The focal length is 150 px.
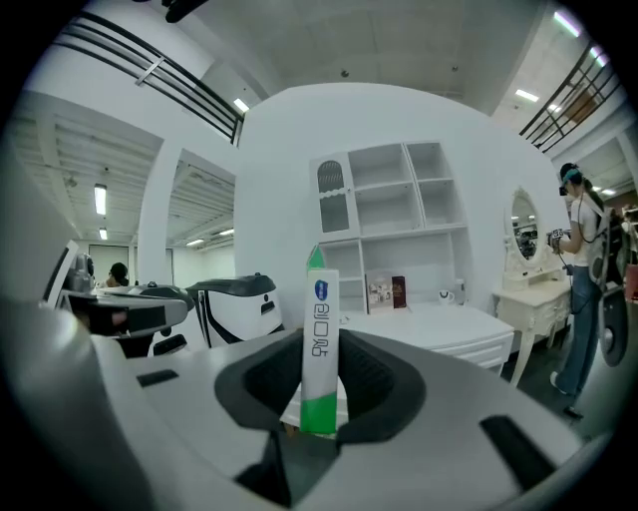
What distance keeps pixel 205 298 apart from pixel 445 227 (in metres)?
1.589

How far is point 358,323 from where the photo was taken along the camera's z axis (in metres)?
0.822

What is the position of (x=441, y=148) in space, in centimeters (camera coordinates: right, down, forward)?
(83.2, -75.0, 76.3)

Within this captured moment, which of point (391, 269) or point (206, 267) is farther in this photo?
point (206, 267)

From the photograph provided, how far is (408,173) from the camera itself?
87.5 cm

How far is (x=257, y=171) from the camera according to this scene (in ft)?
5.163

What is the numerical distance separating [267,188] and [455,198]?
1.687 metres

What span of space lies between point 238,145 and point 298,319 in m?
2.503

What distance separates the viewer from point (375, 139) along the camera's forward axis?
44.47 inches

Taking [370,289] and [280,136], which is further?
[280,136]

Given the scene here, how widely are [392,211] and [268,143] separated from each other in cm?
164.7

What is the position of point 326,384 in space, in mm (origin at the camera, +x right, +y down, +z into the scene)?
(2, 89, 84)

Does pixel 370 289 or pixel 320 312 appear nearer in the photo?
pixel 320 312

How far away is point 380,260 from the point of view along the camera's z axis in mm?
1129

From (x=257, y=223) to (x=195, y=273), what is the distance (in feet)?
19.693

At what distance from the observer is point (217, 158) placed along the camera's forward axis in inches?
57.21

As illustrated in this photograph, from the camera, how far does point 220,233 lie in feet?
13.481

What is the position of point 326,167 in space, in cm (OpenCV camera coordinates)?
(2.4, -63.8, 100.8)

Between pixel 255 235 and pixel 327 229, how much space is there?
36.88 inches

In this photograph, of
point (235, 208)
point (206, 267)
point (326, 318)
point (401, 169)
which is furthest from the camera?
point (206, 267)

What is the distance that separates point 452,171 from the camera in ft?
2.440

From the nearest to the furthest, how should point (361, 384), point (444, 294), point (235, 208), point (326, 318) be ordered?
point (361, 384) < point (326, 318) < point (444, 294) < point (235, 208)

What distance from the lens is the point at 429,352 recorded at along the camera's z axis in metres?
0.060
